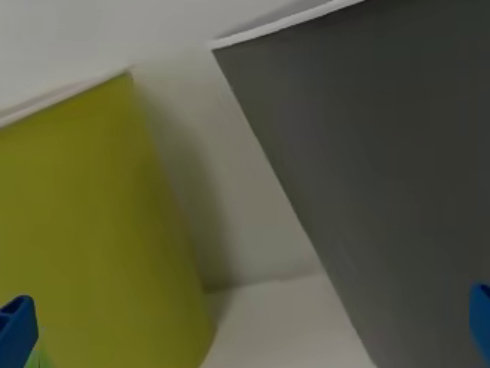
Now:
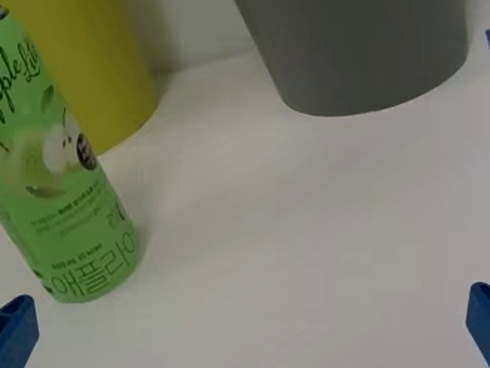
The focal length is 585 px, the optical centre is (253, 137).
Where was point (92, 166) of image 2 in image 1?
out of view
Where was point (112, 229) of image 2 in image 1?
out of view
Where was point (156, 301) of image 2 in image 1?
out of view
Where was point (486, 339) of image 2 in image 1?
on the gripper
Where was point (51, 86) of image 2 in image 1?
out of view
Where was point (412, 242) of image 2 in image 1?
out of view
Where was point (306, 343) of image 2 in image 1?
out of view
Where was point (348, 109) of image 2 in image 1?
out of view
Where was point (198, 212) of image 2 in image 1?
out of view
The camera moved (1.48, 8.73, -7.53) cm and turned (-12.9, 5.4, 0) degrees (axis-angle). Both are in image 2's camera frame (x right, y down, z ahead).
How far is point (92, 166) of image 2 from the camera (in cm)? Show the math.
Same point in image 1: out of view, so can't triangulate
Depth by eye ≈ 32.6 cm
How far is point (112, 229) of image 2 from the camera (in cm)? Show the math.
Same point in image 1: out of view, so can't triangulate
Depth by eye ≈ 33.4 cm
